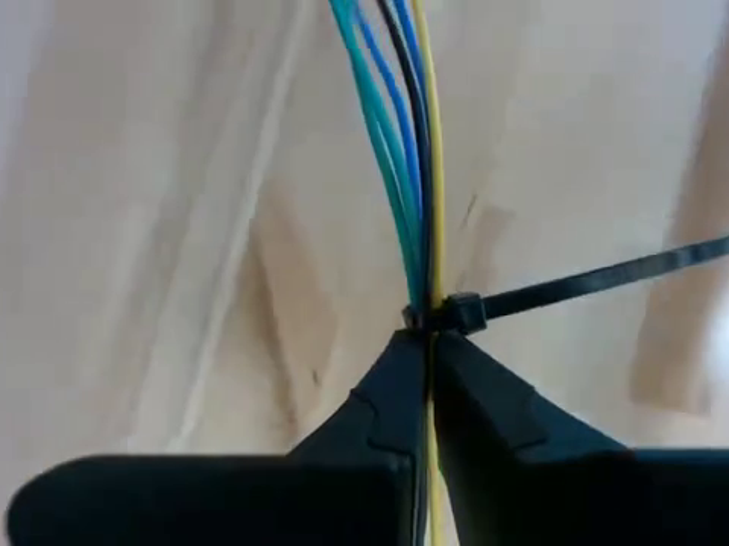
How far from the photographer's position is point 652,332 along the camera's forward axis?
227mm

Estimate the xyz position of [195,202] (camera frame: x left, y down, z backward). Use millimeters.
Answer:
(67, -28, -201)

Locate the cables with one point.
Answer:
[410,167]

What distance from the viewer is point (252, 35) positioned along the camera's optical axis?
0.648ft

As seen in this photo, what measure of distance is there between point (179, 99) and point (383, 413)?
0.568ft

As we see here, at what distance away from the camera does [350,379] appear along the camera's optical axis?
0.700 feet

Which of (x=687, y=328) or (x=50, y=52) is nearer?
(x=50, y=52)

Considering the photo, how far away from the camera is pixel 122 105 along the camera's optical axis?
0.195m

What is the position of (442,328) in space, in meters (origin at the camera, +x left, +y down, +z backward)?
(-0.016, 0.012, -0.103)

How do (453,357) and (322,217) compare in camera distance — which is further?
(322,217)

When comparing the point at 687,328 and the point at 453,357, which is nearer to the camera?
the point at 453,357

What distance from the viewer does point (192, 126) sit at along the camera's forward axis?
0.651ft

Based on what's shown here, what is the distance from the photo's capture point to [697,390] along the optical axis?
0.761 feet

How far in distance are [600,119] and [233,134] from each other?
0.526 ft

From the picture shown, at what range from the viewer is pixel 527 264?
218 millimetres

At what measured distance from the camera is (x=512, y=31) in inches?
8.20

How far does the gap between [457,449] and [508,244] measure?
0.151 meters

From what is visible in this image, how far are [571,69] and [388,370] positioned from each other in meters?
0.191

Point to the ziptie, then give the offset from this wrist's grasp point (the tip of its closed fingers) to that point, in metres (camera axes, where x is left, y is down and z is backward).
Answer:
[638,269], offset (-0.112, -0.021, -0.115)
